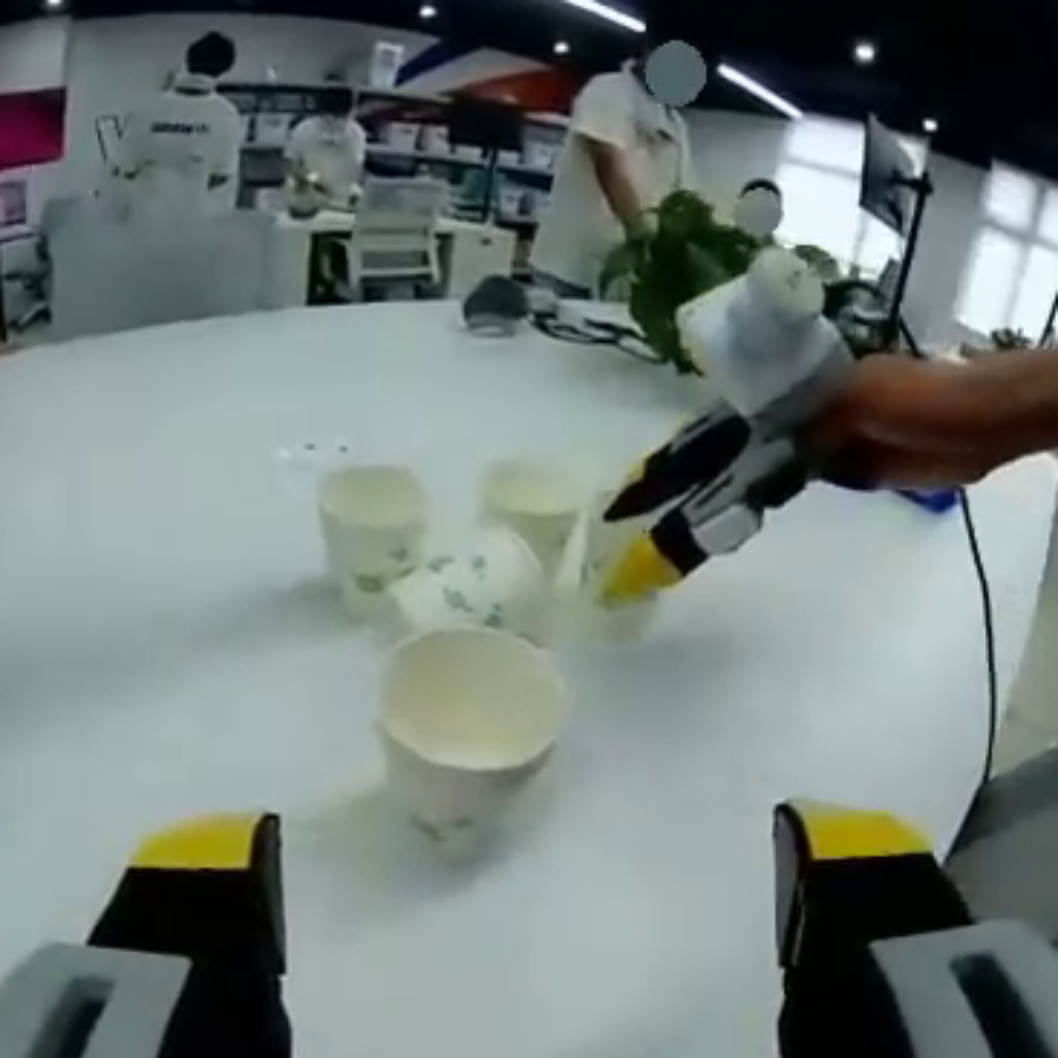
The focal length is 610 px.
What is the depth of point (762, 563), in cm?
53.4
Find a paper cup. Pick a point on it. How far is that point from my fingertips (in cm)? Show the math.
Where the fingertips would meet: at (511, 773), depth ≈ 12.4 cm
Paper cup: at (376, 511), depth ≈ 37.3 cm
Forward = object depth − fingertip depth = 37.3 − 12.4 = 24.9 cm
Right of the fingertips ≈ -8.9 cm
Down from the fingertips ≈ -6.7 cm
Straight-line distance = √(forward² + right² + down²) = √(24.9² + (-8.9)² + (-6.7)²) = 27.3 cm
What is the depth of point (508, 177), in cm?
450.9
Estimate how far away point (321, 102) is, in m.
3.920
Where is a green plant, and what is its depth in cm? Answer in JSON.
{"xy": [684, 252], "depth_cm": 73.8}
